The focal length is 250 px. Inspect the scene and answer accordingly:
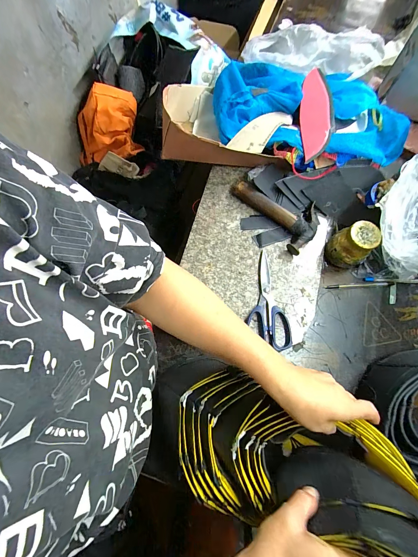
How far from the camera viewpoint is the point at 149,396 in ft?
1.140

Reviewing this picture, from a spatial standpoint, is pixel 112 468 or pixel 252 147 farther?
pixel 252 147

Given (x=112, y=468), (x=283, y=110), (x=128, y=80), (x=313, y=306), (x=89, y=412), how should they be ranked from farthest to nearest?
(x=128, y=80), (x=283, y=110), (x=313, y=306), (x=112, y=468), (x=89, y=412)

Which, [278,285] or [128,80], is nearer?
[278,285]

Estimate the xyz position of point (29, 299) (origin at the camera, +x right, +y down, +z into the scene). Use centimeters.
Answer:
(-13.0, 1.5, 18.0)

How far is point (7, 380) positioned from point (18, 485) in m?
0.076

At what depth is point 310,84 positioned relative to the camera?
0.520 m

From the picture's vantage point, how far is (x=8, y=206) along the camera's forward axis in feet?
0.539

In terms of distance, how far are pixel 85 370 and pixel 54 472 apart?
0.256ft

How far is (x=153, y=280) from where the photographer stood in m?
0.290

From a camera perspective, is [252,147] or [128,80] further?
[128,80]

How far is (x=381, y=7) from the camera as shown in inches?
34.51

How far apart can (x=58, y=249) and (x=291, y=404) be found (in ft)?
0.949

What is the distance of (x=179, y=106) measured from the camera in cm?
58.9

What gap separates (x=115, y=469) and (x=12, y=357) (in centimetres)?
20.9

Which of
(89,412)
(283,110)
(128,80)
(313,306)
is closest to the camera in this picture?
(89,412)

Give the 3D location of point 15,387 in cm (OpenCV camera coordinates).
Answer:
(-12.9, 7.3, 16.6)

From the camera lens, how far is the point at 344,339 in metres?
0.475

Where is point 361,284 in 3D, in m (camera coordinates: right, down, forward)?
(0.309, 0.012, 0.506)

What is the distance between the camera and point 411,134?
0.625 metres

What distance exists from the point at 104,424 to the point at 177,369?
0.190 meters

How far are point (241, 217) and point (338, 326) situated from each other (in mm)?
290

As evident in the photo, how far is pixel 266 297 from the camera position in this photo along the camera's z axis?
467 millimetres
